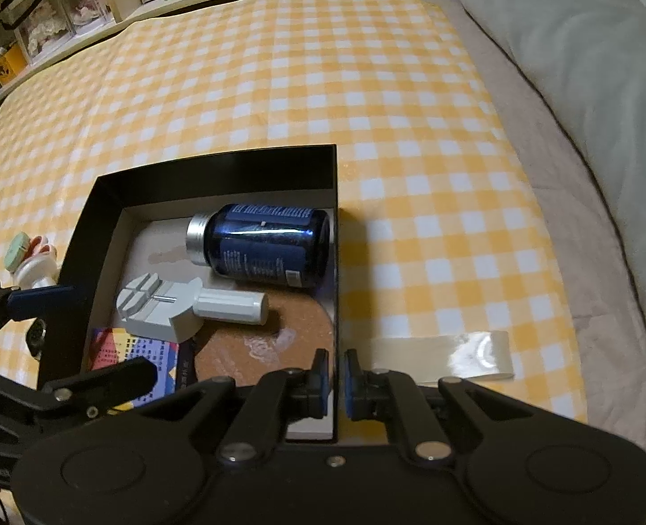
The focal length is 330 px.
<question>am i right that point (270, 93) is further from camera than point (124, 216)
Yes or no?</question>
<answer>Yes.</answer>
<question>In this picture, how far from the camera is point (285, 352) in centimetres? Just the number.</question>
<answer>20.4</answer>
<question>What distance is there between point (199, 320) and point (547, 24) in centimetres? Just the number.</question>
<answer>49.7</answer>
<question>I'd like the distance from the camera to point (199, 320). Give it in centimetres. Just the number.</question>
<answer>20.4</answer>
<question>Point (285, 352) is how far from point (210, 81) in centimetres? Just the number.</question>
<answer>33.2</answer>
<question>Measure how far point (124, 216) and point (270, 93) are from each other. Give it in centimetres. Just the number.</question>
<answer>19.6</answer>
